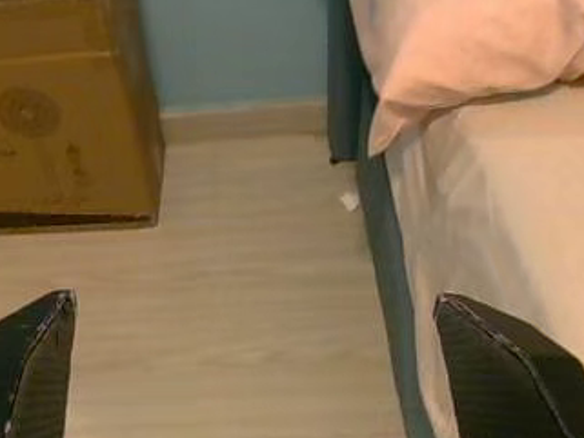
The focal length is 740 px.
Depth-wise, the surface at (157,24) or the surface at (401,206): which comes first?
surface at (401,206)
Give me the direct distance from the surface at (157,24) to the surface at (473,180). Measure in cm. Leave out the unit.
60.8
Give me the direct distance from the surface at (401,206) to the surface at (148,24). Measure in cm. Leave out the unit.
50.5
